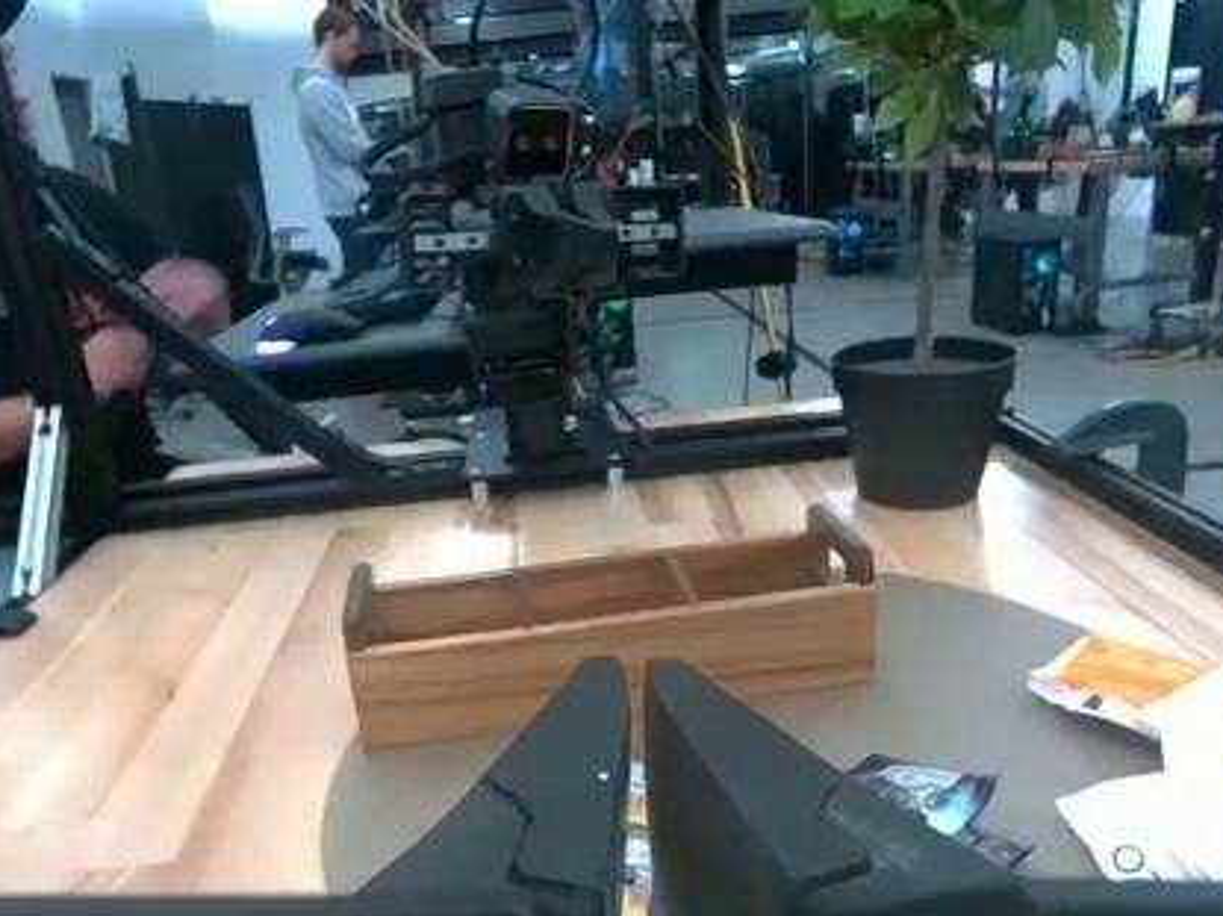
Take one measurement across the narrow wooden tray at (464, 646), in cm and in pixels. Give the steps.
Real size: about 23.7 cm
Edges: (350, 660), (873, 590)
Size in the image = sqrt((873 - 350)^2 + (660 - 590)^2) = 528 px
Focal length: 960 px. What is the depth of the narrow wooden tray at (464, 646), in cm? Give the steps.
Distance from the camera = focal length * real size / size in the image = 960 * 23.7 / 528 = 43.1 cm
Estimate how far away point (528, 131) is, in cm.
57.3
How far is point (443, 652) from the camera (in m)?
0.426
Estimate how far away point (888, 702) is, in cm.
43.4
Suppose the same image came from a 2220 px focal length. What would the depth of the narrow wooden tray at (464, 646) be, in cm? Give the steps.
Distance from the camera = focal length * real size / size in the image = 2220 * 23.7 / 528 = 99.6 cm
